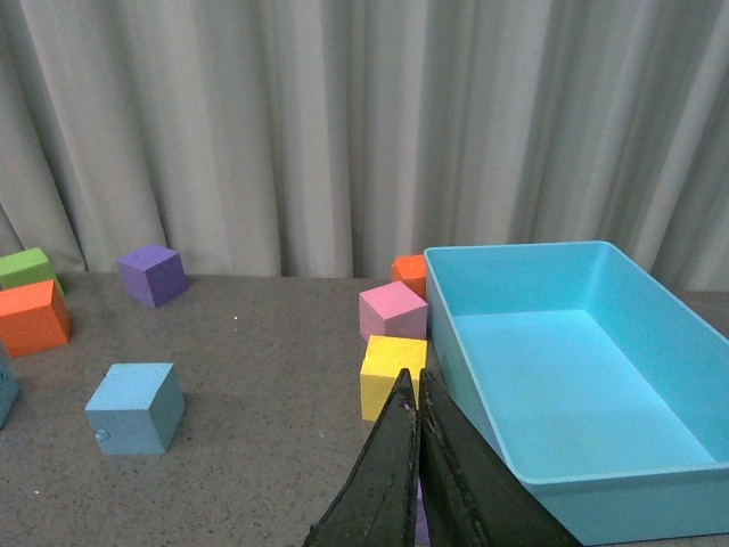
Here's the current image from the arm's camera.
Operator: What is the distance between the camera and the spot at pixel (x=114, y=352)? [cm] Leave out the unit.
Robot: 54.0
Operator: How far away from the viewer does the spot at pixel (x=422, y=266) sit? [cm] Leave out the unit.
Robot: 59.8
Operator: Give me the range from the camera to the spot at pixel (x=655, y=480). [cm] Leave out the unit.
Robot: 28.7
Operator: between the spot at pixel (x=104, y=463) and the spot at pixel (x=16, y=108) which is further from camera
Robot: spot at pixel (x=16, y=108)
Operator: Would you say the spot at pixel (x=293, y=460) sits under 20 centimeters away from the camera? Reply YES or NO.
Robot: NO
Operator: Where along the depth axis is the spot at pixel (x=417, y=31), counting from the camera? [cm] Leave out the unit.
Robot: 53.5
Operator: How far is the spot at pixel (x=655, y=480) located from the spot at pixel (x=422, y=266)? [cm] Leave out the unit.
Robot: 36.1
